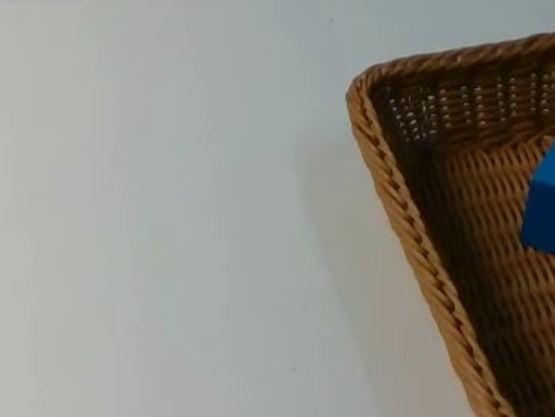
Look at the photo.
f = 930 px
> Report the depth value at point <171, 41>. Give it in millimeters.
731 millimeters.
> Distance, point <6, 238> to point <332, 279>, in millimeters?
203 millimeters.
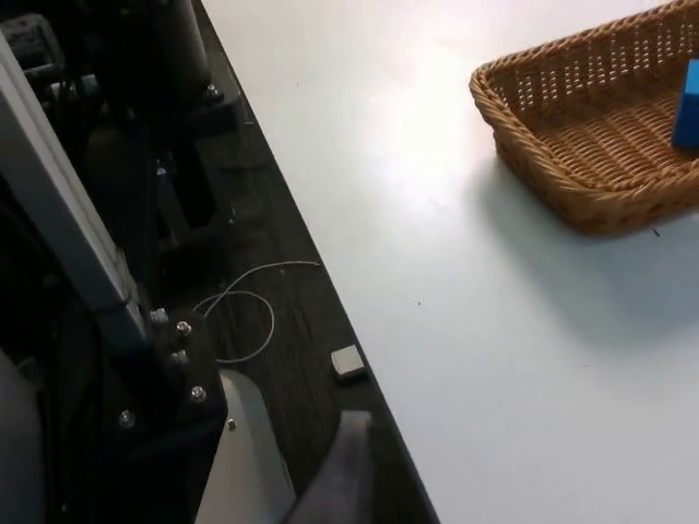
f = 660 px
> Report the depth value at the basket at <595, 121>. Give it in millimeters.
609 millimeters.
> Distance, the dark floor at <263, 317> to the basket at <595, 121>, in millimeters?
944 millimeters.
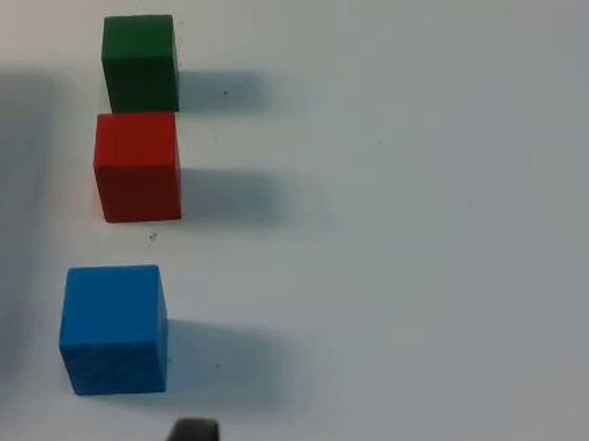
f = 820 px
> Report the depth value at point <426, 127>. Give it in millimeters.
607 millimeters.
> Distance, point <426, 127> to the blue cube at <115, 328>, in millimeters?
296 millimeters.
